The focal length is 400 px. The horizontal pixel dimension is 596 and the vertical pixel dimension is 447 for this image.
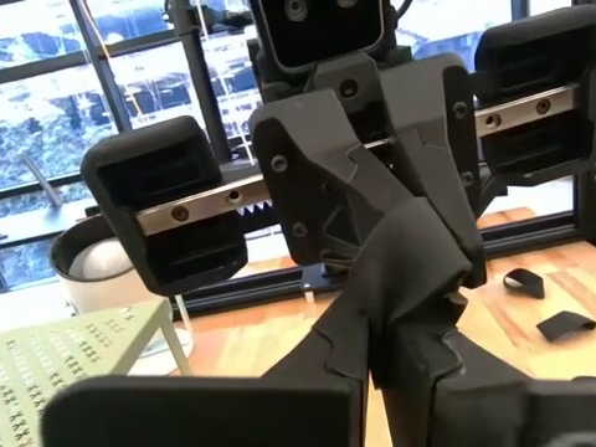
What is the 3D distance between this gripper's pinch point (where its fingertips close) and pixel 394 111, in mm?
57

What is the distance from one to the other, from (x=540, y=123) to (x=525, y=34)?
1.63 inches

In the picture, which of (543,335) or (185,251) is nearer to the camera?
(185,251)

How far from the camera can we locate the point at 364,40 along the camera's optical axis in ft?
0.498

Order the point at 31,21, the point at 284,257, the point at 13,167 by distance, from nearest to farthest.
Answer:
the point at 284,257 < the point at 31,21 < the point at 13,167

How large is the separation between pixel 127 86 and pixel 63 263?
9.701 feet

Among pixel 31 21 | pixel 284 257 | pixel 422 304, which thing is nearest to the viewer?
pixel 422 304

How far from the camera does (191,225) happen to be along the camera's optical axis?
0.158 m

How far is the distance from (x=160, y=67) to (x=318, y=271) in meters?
2.854

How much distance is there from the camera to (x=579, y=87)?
0.142 metres

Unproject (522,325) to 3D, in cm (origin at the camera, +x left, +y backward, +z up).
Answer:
(-24.1, -41.1, -11.0)

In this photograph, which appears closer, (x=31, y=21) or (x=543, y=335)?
(x=543, y=335)

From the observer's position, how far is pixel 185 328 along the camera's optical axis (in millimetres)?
565

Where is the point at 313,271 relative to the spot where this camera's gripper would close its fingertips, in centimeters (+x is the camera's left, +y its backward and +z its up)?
(-0.5, -49.9, -5.2)

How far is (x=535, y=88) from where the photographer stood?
149 mm

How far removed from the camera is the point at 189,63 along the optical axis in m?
1.007

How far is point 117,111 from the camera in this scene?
3076mm

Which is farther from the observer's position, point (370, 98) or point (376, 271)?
point (370, 98)

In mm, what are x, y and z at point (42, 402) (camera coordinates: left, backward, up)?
(142, -234, -101)

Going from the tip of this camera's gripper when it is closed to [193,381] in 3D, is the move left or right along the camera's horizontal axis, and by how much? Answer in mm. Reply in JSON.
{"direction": "left", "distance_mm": 29}

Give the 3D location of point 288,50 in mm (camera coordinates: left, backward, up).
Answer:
(3, -151, 65)

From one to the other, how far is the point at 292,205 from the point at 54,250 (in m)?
0.407

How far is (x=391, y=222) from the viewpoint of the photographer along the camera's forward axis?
8.8cm

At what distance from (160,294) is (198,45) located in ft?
3.198

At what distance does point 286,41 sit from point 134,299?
0.366 m

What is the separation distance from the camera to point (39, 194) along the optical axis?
3.243 m

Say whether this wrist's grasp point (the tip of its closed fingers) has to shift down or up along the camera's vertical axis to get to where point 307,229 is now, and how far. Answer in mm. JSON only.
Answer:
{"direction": "up", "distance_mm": 18}
